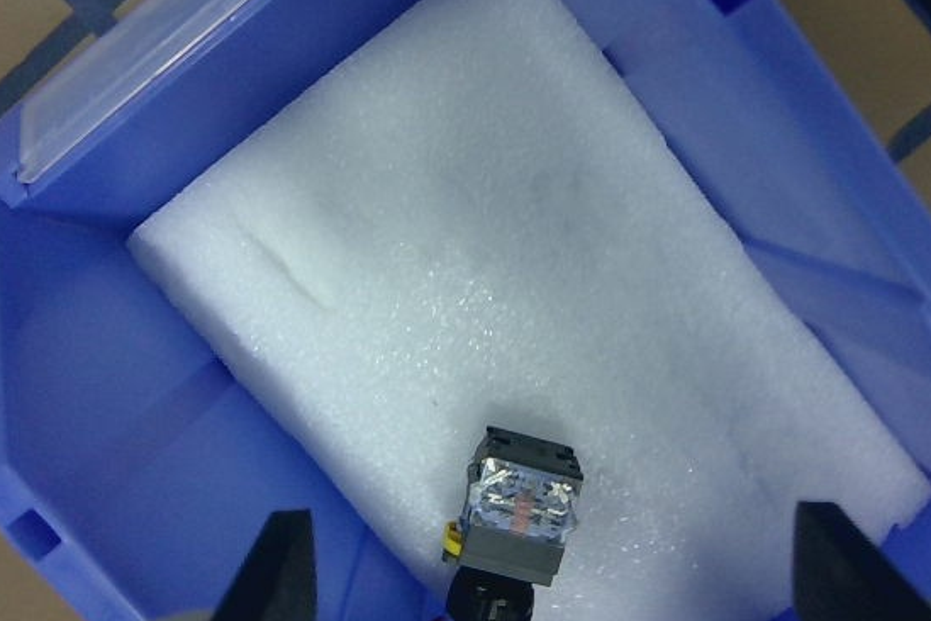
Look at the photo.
How much reach is still needed along the approach axis to get level with the red button at (514, 531)?
[a] 0.268 metres [b] 0.154 metres [c] 0.089 metres
Answer: c
Give me the side offset to the red button at (514, 531), measured from the fingertips. (in m)
Answer: left 0.004 metres
